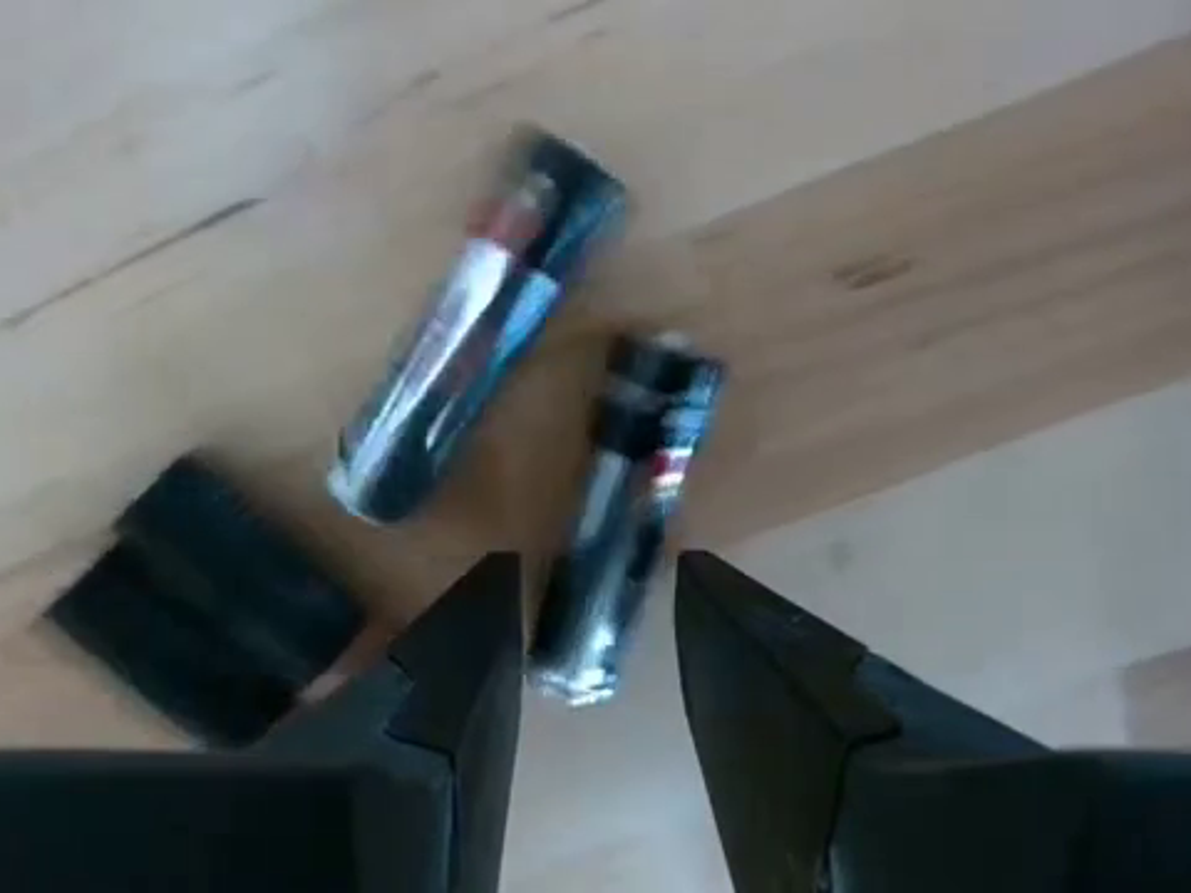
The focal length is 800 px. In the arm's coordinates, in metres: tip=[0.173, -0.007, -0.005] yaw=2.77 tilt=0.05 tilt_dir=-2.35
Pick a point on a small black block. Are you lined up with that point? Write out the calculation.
Small black block: pixel (209, 631)
Spot straight below the gripper: (592, 590)
Error right in the picture ≈ -0.050 m
Error up in the picture ≈ -0.002 m
Picture right, in the arm's axes = (cos(yaw), sin(yaw)) = (cos(2.77), sin(2.77)) = (-0.932, 0.363)
Picture up, in the arm's axes = (-sin(yaw), cos(yaw)) = (-0.363, -0.932)
Move = error right × picture right + error up × picture up = -0.050 × (-0.932, 0.363) + (-0.002) × (-0.363, -0.932) = (0.047, -0.016) m
Target = tip + move = (0.173, -0.007) + (0.047, -0.016) = (0.220, -0.023) m
Length of the move = √(0.047² + (-0.016)²) = 0.050 m
Lined up (within 0.02 m)? 0.050 ≥ 0.02, so no
